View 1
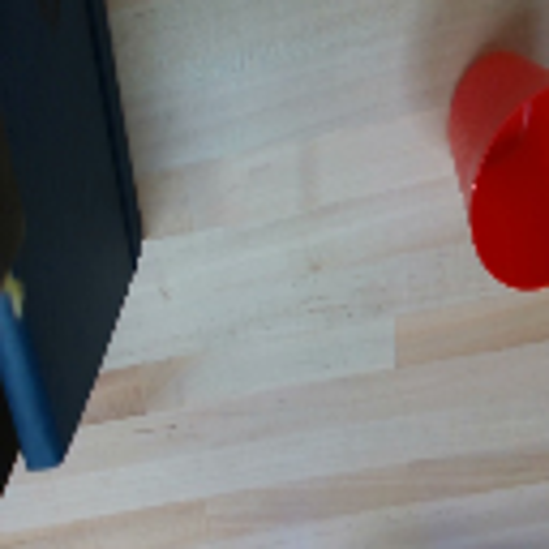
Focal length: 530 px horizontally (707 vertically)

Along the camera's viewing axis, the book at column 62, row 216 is 25.1cm out.
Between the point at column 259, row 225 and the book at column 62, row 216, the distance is 14.2cm.
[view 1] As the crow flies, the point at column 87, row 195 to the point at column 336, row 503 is 28.5cm.
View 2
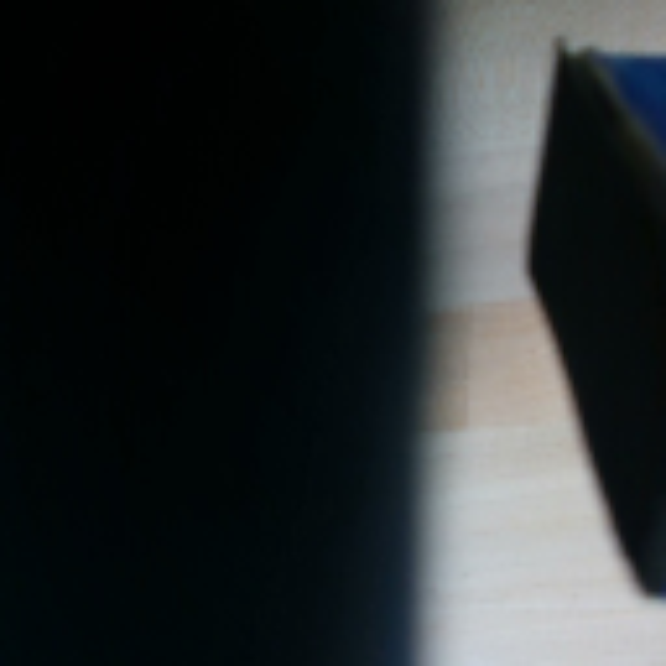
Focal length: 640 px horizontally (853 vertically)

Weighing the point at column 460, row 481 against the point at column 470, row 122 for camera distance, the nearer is the point at column 470, row 122.
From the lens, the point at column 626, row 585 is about 23.7cm away.
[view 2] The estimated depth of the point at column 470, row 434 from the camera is 20.7cm.
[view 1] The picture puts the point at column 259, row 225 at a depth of 36.1cm.
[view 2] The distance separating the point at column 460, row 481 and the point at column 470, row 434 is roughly 1.5cm.
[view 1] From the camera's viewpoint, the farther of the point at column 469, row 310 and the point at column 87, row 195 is the point at column 469, row 310.
